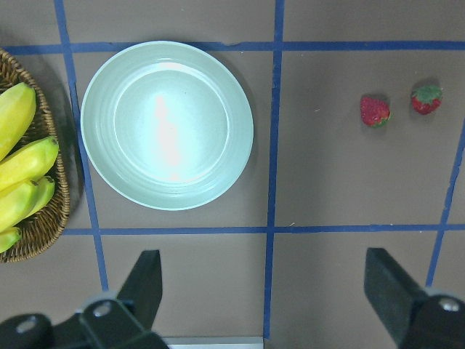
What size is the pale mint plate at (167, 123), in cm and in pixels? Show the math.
True span ≈ 19.6 cm
Edges: (81, 125), (252, 125)
Span in pixels = 252 - 81 = 171 px
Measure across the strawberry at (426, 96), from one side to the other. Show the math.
True span ≈ 2.9 cm
Edges: (422, 87), (432, 110)
Span in pixels = √((432 - 422)² + (110 - 87)²) = 25 px
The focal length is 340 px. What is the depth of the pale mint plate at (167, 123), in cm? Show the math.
Distance = focal length × true span / span in pixels = 340 × 19.6 / 171 = 39.0 cm
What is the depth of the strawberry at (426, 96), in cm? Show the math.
Distance = focal length × true span / span in pixels = 340 × 2.9 / 25 = 39.4 cm
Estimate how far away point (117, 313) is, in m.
0.098
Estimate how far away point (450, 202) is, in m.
0.458
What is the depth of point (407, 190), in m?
0.450
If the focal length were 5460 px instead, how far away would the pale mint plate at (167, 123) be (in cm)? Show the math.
Distance = focal length × true span / span in pixels = 5460 × 19.6 / 171 = 625.8 cm
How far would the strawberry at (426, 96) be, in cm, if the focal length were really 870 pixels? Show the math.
Distance = focal length × true span / span in pixels = 870 × 2.9 / 25 = 100.9 cm
